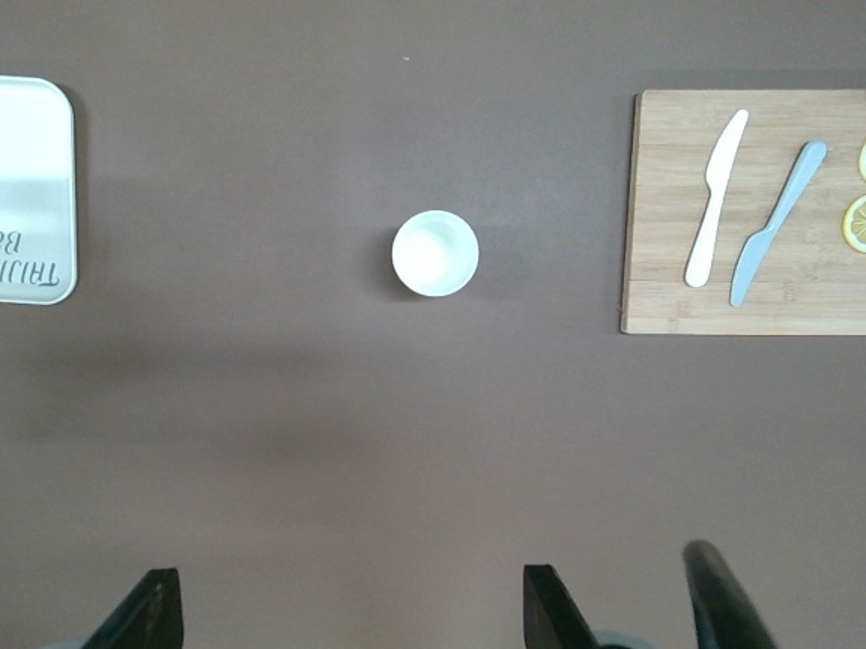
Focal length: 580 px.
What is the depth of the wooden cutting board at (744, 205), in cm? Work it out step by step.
Actual span ≈ 23.9 cm
Endpoints: (744, 90), (744, 334)
Span in the image = 334 - 90 = 244 px
Depth = focal length × actual span / span in the image = 580 × 23.9 / 244 = 56.8 cm
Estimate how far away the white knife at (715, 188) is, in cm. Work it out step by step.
Actual span ≈ 16.9 cm
Endpoints: (691, 286), (734, 114)
Span in the image = √((734 - 691)² + (286 - 114)²) = 177 px
Depth = focal length × actual span / span in the image = 580 × 16.9 / 177 = 55.4 cm
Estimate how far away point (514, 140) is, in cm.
58.1
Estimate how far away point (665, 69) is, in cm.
56.8
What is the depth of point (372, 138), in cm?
58.1
